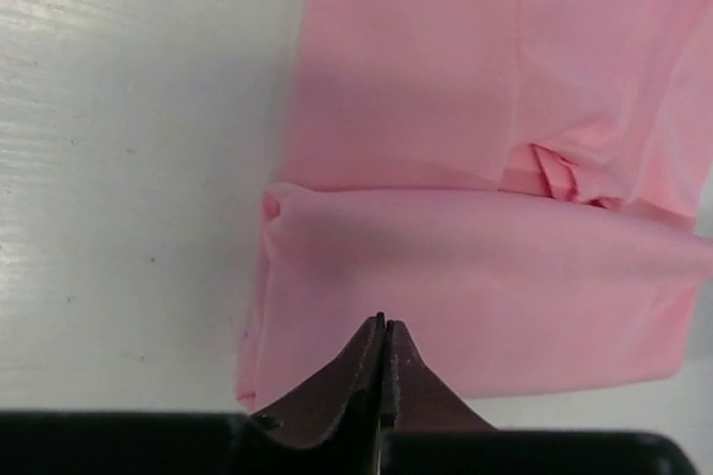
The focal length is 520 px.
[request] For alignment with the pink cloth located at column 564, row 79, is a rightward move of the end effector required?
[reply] Yes
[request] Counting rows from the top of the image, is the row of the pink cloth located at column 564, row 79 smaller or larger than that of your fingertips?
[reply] Smaller
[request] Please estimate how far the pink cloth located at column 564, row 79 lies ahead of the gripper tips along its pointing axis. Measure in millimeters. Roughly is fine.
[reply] 140 mm
